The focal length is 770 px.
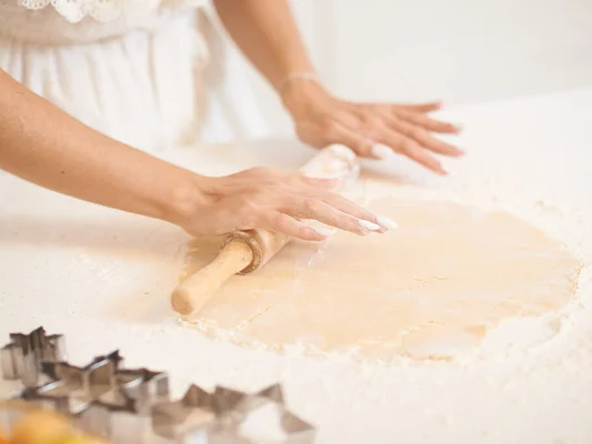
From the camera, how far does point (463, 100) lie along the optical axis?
2455 millimetres

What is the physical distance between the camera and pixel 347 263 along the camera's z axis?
93 centimetres

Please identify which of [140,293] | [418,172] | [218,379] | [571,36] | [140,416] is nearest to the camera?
[140,416]

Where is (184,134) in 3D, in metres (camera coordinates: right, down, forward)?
(-0.20, -0.16, 1.40)

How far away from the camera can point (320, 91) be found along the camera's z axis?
1299 millimetres

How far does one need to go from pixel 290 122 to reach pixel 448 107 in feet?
4.08

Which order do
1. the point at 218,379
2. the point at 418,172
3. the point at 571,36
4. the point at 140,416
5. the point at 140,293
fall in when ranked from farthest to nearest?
1. the point at 571,36
2. the point at 418,172
3. the point at 140,293
4. the point at 218,379
5. the point at 140,416

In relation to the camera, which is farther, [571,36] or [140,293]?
[571,36]

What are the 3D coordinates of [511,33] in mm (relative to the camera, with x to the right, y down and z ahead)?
(651, -569, 2335)

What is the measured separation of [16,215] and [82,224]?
10cm

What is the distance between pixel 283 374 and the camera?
72 centimetres

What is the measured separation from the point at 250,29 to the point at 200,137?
0.72 feet

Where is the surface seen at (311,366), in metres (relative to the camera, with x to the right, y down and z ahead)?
(0.01, 0.14, 0.73)

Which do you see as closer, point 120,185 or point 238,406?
point 238,406

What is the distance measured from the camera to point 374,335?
2.55 ft

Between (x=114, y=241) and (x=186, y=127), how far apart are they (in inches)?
17.5

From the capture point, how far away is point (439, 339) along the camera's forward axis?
766 mm

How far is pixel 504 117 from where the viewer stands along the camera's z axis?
1.38 meters

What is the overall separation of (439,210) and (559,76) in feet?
4.84

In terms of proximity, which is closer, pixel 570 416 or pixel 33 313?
pixel 570 416

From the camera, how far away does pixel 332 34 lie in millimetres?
2448

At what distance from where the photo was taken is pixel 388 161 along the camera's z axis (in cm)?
126

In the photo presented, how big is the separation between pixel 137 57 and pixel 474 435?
0.92 metres
